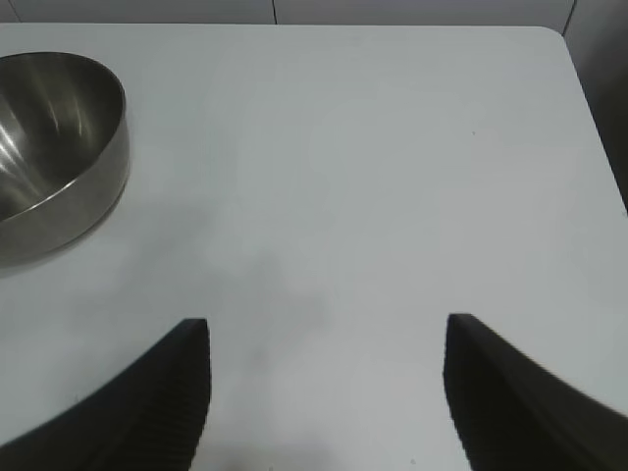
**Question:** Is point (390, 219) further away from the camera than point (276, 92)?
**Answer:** no

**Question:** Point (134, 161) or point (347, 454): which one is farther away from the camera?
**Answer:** point (134, 161)

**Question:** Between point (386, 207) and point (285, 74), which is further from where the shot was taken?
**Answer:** point (285, 74)

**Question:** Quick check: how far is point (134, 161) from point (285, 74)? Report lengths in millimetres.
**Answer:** 206 mm

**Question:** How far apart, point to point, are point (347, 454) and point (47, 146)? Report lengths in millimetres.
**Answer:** 388 mm

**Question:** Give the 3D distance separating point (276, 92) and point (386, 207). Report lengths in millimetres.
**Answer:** 205 mm

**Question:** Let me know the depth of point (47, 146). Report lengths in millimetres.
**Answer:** 482 mm

